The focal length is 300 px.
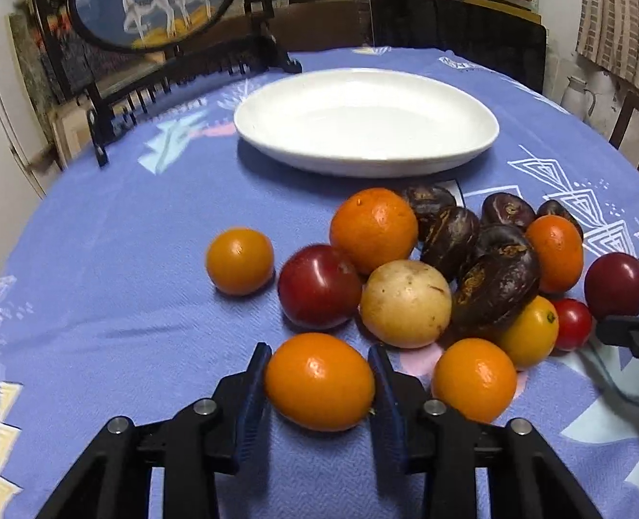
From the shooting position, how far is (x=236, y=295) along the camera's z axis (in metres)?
0.159

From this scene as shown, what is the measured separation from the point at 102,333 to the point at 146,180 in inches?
7.17

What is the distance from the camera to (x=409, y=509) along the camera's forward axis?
8.1cm

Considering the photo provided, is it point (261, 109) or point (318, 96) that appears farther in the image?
point (318, 96)

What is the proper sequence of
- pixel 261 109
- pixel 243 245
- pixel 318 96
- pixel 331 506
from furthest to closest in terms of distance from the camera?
pixel 318 96
pixel 261 109
pixel 243 245
pixel 331 506

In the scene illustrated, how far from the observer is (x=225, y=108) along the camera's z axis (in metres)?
0.375

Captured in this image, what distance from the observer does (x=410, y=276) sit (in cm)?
12.1

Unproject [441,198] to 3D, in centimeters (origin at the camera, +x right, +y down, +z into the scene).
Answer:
(7.4, -3.8, 16.9)

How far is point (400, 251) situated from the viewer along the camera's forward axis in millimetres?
140

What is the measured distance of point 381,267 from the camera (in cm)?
13.1

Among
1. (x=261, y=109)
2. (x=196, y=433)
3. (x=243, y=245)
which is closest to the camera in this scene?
(x=196, y=433)

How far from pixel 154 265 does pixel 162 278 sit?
1.7cm

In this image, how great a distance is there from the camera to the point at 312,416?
88mm

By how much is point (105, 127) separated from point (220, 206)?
1.169 feet

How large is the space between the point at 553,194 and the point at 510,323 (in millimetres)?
186

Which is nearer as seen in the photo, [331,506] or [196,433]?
[196,433]

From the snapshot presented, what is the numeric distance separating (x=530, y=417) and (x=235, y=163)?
28.7 centimetres

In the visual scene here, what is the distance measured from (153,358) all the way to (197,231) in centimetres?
9.7

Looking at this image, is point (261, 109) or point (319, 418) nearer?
point (319, 418)

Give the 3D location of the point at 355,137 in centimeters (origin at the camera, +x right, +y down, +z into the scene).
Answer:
(3.3, -11.4, 25.7)

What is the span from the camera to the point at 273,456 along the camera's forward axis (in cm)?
10.3

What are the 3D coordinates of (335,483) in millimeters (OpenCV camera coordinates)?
(6, 89, 93)

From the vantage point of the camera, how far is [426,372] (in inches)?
4.77
